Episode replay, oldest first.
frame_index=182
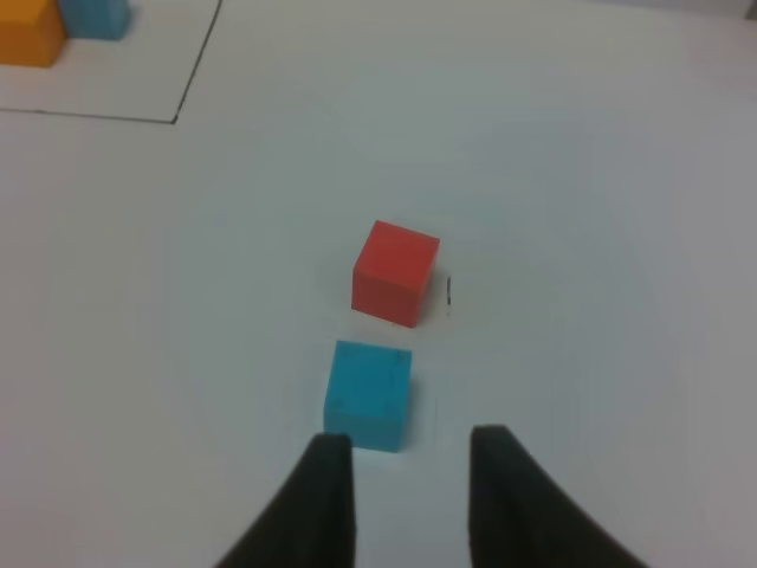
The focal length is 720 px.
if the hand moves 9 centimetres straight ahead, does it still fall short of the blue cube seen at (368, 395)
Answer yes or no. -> Yes.
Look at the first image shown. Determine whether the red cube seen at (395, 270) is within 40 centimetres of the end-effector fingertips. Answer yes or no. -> Yes.
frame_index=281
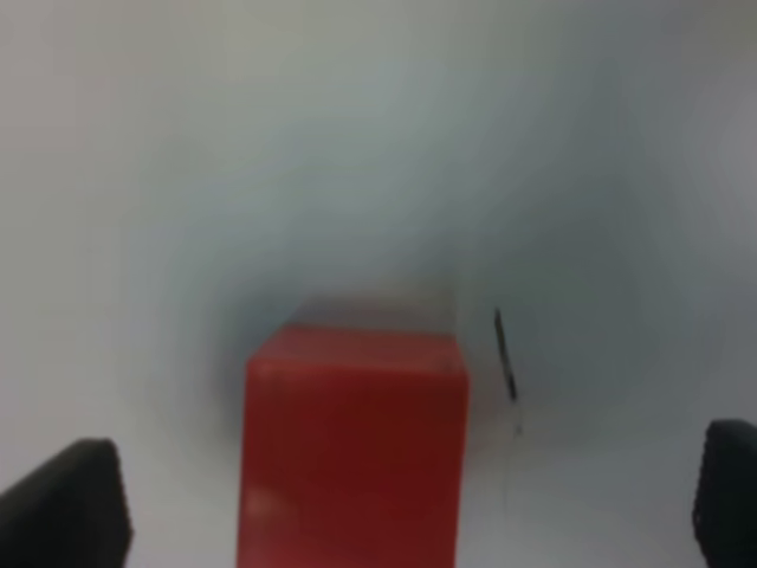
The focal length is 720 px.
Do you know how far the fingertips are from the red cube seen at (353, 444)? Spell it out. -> One centimetre.
